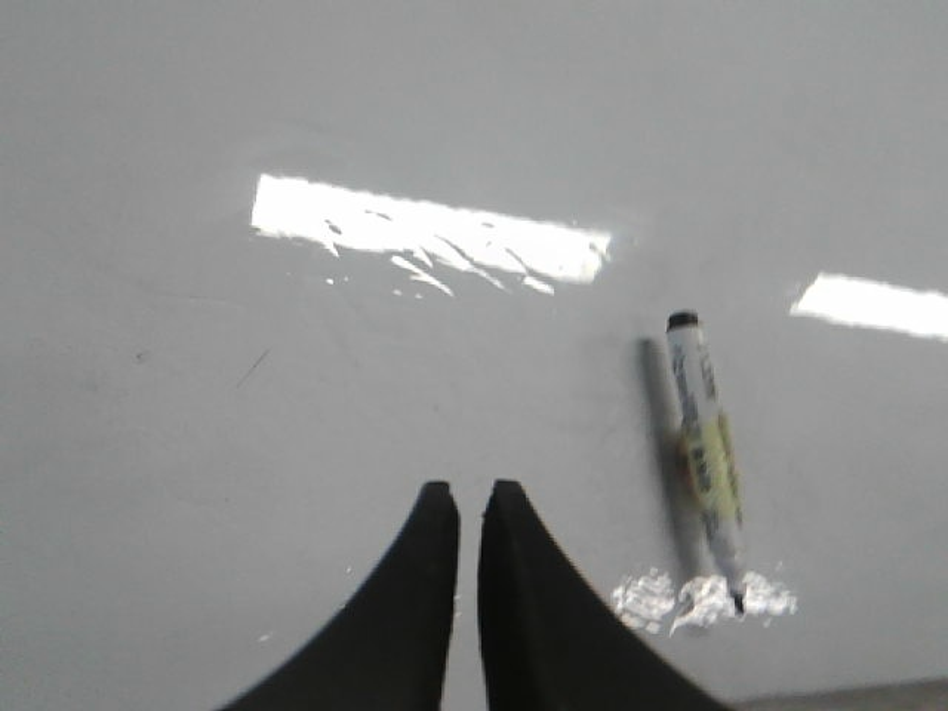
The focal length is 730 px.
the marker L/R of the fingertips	Right.
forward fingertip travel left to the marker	17.5 cm.
